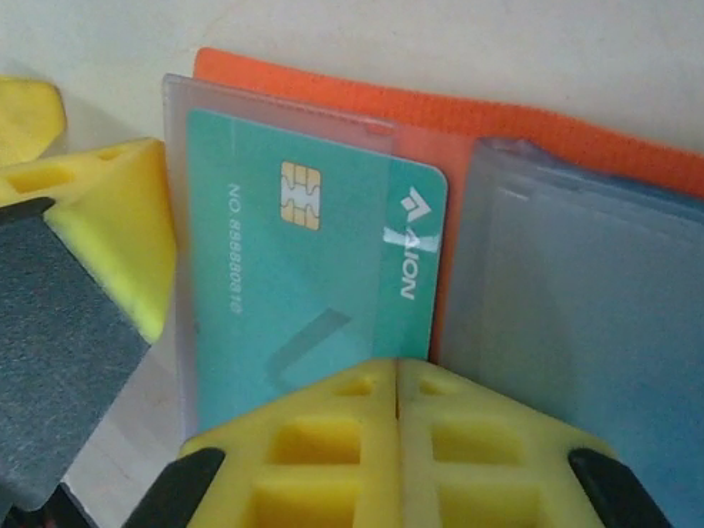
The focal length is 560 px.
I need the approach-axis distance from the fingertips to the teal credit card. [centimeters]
1.8
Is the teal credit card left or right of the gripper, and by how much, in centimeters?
left: 1.5
